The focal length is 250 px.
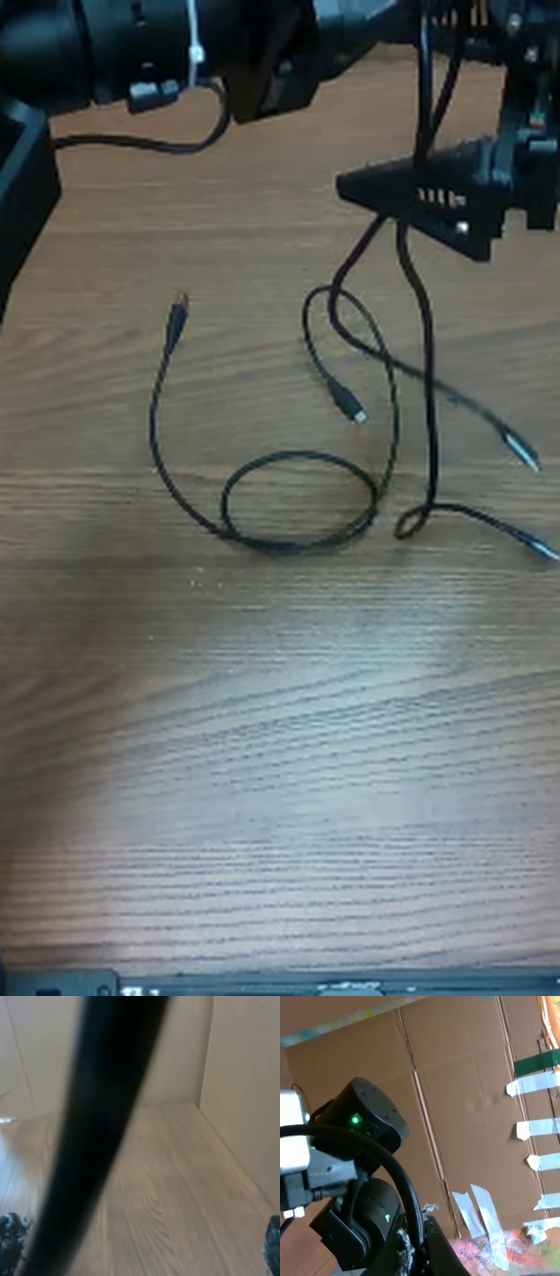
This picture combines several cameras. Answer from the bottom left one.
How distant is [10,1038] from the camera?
79.2 centimetres

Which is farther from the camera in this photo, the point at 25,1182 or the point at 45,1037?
the point at 45,1037

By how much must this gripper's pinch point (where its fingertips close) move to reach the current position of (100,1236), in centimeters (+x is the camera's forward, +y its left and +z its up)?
(42.8, 8.3, -17.3)

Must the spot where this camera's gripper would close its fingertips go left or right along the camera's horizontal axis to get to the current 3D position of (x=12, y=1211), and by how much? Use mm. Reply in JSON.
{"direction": "left", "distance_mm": 294}

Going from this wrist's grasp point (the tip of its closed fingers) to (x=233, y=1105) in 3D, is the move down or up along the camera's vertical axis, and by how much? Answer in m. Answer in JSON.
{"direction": "up", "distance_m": 0.123}

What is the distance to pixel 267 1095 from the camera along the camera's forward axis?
1.859 ft

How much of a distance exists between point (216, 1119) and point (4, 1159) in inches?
26.44

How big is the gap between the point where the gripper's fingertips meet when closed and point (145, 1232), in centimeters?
46.5

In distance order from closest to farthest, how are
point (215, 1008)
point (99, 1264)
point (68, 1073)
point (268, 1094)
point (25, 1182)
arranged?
point (99, 1264) < point (268, 1094) < point (25, 1182) < point (215, 1008) < point (68, 1073)

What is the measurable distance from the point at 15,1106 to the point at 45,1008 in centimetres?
35.7

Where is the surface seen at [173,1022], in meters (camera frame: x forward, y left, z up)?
(0.855, -0.117, 0.387)

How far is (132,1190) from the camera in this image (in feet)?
2.065

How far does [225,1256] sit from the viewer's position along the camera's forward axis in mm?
479

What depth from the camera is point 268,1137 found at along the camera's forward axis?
0.572 meters

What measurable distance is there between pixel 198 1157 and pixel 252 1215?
0.226 meters

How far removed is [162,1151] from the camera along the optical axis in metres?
0.758

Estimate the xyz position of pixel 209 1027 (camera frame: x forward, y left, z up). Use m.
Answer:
(0.880, -0.247, 0.384)

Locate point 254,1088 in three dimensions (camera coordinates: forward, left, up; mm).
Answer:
(613, -283, 118)

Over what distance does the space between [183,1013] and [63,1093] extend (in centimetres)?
50.3

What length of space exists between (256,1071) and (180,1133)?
0.317m

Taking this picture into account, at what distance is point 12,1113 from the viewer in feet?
3.035

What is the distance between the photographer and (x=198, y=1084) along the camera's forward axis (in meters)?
0.997

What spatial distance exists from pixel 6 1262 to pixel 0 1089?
36.14 inches

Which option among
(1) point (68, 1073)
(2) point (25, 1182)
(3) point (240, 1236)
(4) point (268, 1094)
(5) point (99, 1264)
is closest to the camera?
(5) point (99, 1264)

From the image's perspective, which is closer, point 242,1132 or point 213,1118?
point 242,1132

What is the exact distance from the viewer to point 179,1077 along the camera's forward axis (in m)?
0.969

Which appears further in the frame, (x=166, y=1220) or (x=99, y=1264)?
(x=166, y=1220)
